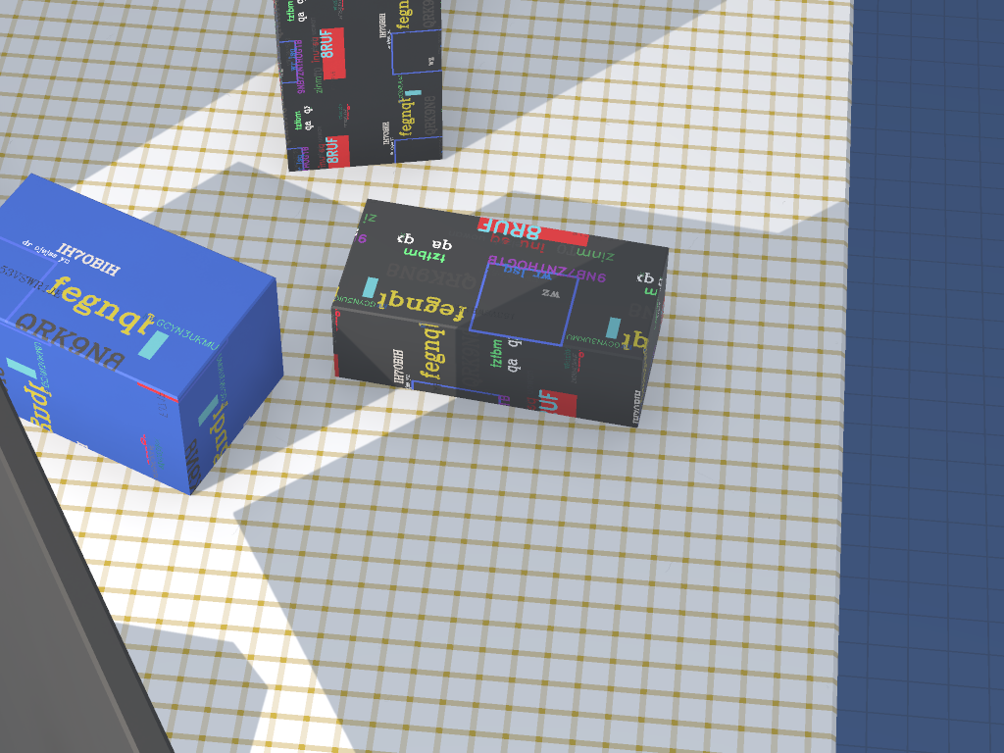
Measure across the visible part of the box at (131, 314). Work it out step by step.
Real size ≈ 9.8 cm
Opposite edges: (76, 443), (167, 232)
Apparent size = √((167 − 76)² + (443 − 232)²) = 230 px
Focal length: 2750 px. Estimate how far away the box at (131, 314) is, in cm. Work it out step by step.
Depth = focal length × real size / apparent size = 2750 × 9.8 / 230 = 117.2 cm
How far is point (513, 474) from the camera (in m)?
1.164
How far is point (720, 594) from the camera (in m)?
1.126
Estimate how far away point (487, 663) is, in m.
1.104
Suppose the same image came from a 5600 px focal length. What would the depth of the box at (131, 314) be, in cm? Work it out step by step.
Depth = focal length × real size / apparent size = 5600 × 9.8 / 230 = 238.6 cm
